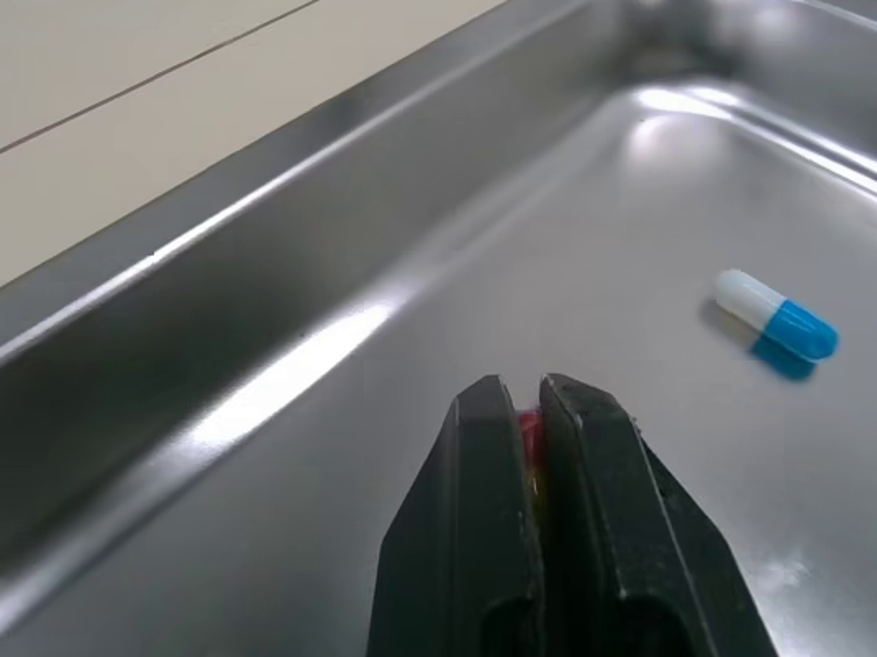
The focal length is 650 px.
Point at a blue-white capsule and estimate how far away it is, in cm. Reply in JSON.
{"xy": [781, 318], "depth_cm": 11.1}
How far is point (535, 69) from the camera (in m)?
0.13
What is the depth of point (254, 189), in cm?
9.4
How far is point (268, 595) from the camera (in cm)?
8.5
